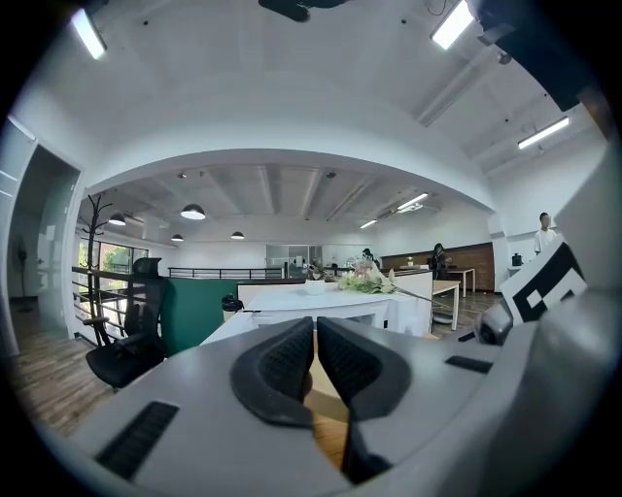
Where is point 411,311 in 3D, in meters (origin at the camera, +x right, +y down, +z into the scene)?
(0.250, 0.159, 0.306)

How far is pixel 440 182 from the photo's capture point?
161.1 centimetres

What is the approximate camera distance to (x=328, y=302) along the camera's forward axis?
33.0cm

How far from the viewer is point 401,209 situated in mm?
4260

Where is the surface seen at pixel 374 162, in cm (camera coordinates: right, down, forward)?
(68.9, -92.7, 138.4)

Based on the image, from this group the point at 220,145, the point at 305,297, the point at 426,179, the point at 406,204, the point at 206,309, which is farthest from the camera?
the point at 406,204

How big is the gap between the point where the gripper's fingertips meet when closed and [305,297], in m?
0.283

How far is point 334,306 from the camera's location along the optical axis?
0.306 meters

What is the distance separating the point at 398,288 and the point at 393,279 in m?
0.032

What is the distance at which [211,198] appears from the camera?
411.4 cm

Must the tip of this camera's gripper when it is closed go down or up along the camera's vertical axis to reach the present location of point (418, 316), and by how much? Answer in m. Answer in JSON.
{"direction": "down", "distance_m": 0.126}

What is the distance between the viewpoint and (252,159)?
130.2cm

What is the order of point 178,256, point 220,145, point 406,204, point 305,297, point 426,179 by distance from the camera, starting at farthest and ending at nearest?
1. point 178,256
2. point 406,204
3. point 426,179
4. point 220,145
5. point 305,297

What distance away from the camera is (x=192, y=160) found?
1.134m

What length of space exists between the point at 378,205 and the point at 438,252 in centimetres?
258.6

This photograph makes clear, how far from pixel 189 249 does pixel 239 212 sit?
2.568 meters

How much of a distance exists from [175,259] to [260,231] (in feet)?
12.170

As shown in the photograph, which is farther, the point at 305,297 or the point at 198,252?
the point at 198,252

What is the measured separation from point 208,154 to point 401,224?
5.780m

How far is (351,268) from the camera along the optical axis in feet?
1.562

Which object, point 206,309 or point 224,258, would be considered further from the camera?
point 224,258

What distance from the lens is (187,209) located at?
92.74 inches

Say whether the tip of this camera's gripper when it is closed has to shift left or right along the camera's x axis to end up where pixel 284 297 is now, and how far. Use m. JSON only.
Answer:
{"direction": "left", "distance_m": 0.082}

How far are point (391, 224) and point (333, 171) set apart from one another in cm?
369.5

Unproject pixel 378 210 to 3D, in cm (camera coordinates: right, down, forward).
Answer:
(247.8, -138.3, 500.9)

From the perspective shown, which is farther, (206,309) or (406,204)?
(406,204)

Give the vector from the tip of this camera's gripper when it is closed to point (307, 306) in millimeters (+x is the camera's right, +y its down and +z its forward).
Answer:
(-16, 77, 201)
